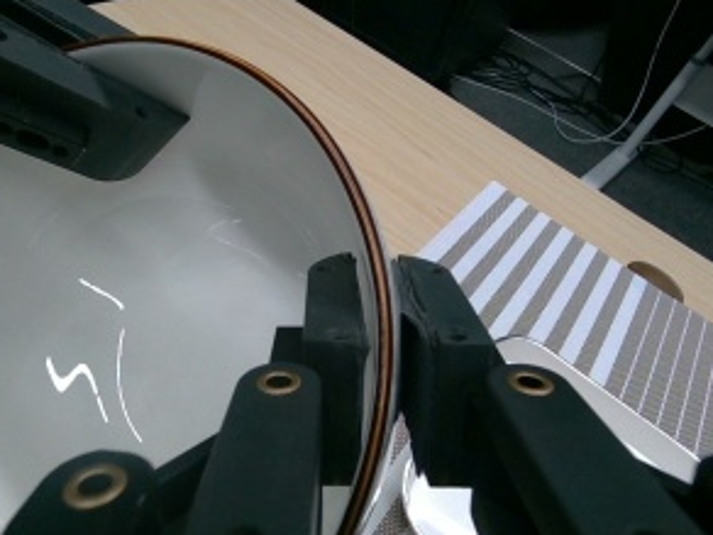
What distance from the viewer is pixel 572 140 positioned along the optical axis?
1981mm

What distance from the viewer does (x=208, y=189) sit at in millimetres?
117

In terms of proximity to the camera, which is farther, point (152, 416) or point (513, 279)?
point (513, 279)

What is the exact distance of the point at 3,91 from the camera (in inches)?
3.70

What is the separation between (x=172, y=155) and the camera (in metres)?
0.109

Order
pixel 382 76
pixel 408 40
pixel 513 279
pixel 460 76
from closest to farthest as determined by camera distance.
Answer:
pixel 513 279
pixel 382 76
pixel 408 40
pixel 460 76

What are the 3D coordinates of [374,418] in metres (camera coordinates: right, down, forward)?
(0.002, 0.020, 0.071)

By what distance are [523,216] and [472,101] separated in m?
1.634

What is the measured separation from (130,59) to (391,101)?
0.450 m

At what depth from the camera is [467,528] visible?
0.865ft

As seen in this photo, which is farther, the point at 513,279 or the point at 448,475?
the point at 513,279

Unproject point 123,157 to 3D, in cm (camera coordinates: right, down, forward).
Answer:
(-4.4, -2.1, 9.7)

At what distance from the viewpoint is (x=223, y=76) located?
0.087 metres

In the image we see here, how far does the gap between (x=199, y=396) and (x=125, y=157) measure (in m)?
0.065

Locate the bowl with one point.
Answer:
(118, 338)

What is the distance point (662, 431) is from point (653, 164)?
200.2 centimetres

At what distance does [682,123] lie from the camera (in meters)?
1.912

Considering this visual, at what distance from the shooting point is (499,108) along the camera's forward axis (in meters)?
1.988

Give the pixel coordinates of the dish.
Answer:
(599, 406)
